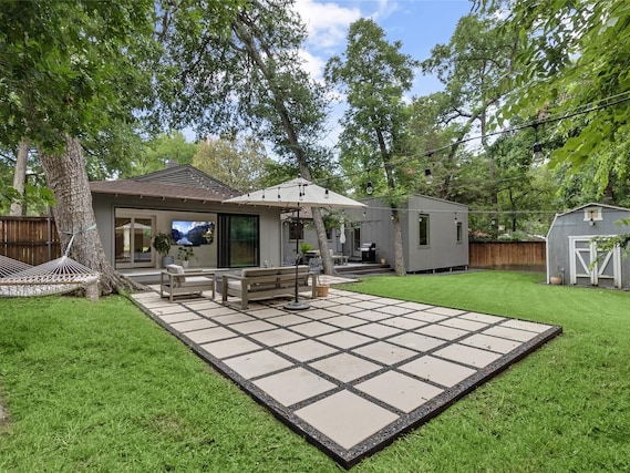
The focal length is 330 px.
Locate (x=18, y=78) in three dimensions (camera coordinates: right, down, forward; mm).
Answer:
(-2105, -1125, 2331)

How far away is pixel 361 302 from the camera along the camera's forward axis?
6676mm

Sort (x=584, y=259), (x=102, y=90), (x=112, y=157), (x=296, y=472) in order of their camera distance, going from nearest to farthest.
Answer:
(x=296, y=472)
(x=102, y=90)
(x=112, y=157)
(x=584, y=259)

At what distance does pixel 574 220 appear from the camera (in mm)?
10370

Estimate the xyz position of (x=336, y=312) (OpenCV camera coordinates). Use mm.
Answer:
(376, 1349, 5763)

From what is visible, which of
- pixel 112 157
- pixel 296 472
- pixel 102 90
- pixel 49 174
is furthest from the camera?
pixel 112 157

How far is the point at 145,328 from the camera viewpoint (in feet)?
15.2

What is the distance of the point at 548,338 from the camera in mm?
4351

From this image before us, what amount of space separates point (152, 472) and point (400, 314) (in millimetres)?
4515

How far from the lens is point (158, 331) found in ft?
14.9

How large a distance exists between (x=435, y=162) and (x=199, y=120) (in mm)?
11856

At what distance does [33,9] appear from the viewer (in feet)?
6.00

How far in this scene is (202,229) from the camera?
42.2ft

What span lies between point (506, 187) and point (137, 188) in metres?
17.4

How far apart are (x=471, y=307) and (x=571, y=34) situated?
502cm

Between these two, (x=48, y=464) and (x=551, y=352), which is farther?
(x=551, y=352)

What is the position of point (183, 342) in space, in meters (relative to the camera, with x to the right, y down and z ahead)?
(-1.67, 1.35, 4.15)

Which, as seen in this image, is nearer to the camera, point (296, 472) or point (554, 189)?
point (296, 472)

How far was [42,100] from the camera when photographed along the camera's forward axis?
8.31 ft

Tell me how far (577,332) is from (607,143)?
3702 mm

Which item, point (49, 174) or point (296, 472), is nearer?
point (296, 472)

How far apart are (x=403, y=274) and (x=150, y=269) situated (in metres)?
9.18

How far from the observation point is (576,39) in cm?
231
